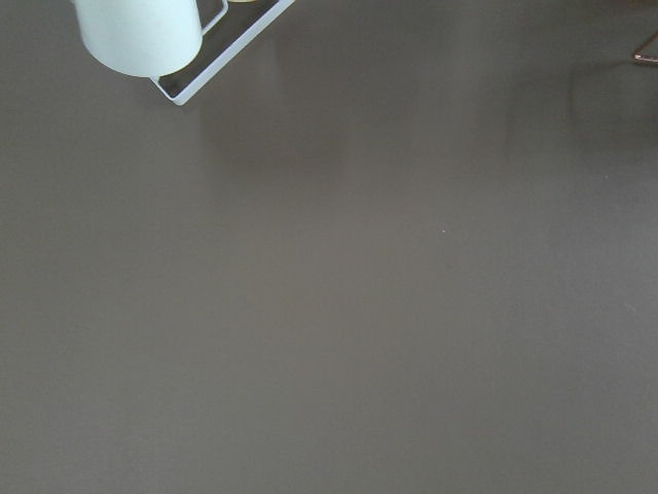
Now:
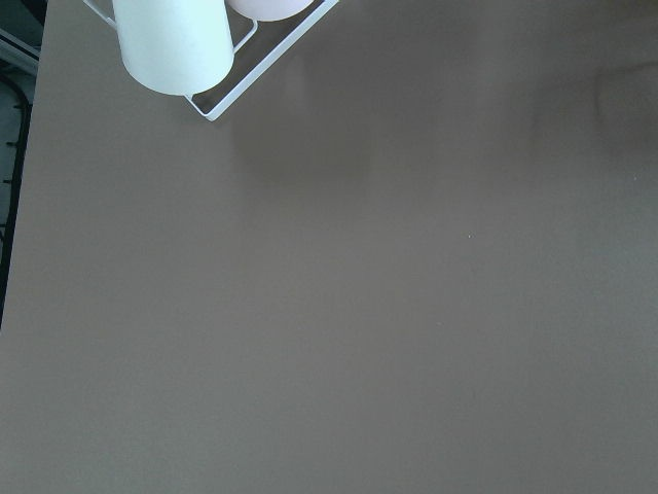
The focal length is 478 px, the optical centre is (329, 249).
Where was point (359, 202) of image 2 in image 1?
[332, 194]
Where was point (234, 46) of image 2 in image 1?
[203, 28]
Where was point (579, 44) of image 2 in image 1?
[555, 40]
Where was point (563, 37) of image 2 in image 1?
[540, 32]
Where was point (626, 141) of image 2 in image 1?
[598, 139]
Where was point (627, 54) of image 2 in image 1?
[602, 51]
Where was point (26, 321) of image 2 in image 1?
out of view
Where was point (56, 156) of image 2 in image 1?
out of view
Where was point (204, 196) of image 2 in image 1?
[170, 184]
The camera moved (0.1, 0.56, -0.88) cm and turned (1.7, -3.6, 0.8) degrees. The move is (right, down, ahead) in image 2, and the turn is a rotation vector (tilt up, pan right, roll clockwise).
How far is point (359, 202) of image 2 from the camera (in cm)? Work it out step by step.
Match in image 1: (332, 194)
Lens distortion: small
With the camera's turn undone = (332, 194) rotated by (-1.7, 3.6, -0.8) degrees = (361, 208)
Disparity in y = 208 − 202 = 6 px, too small to triangulate
Depth ≈ 39.2 cm
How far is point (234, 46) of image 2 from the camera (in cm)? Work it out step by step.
Match in image 1: (203, 28)
Lens distortion: small
With the camera's turn undone = (203, 28) rotated by (-1.7, 3.6, -0.8) degrees = (233, 50)
Disparity in y = 50 − 46 = 4 px, too small to triangulate
Depth ≈ 41.3 cm
